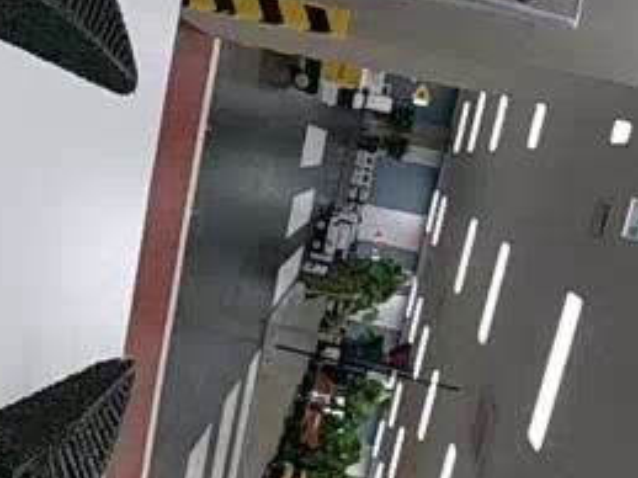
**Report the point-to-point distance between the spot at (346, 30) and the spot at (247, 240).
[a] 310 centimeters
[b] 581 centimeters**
a

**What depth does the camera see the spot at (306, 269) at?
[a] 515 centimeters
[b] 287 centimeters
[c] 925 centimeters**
c

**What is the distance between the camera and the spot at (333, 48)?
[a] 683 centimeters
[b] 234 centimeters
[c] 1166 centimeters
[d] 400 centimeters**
b

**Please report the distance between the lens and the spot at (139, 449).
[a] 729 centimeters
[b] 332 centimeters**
b

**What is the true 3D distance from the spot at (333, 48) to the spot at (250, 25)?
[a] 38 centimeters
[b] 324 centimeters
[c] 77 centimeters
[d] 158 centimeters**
a

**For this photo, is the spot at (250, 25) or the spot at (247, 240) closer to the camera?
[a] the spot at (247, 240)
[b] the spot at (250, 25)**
b

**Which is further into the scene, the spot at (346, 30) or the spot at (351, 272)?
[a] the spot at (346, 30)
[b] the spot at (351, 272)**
b

